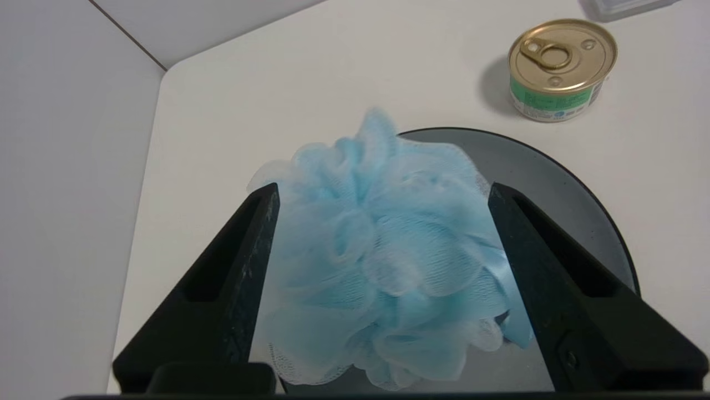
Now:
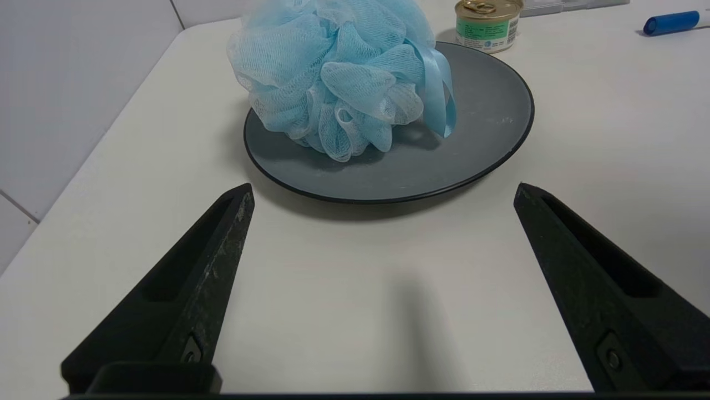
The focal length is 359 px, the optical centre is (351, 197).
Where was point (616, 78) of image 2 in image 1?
out of view
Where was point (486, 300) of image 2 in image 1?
out of view
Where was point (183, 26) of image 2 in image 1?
[163, 67]
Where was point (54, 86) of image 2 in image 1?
[55, 276]
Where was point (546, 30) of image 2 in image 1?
[646, 57]
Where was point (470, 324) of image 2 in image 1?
out of view
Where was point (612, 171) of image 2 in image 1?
out of view
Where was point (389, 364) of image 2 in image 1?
out of view
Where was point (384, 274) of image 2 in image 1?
out of view
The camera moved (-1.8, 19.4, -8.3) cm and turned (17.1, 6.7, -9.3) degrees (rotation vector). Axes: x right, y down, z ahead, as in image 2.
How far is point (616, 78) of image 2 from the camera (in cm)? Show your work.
Match in image 1: out of view, so can't triangulate
Depth by eye ≈ 30.4 cm
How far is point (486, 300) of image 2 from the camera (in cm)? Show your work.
Match in image 1: out of view, so can't triangulate
Depth by eye ≈ 18.8 cm
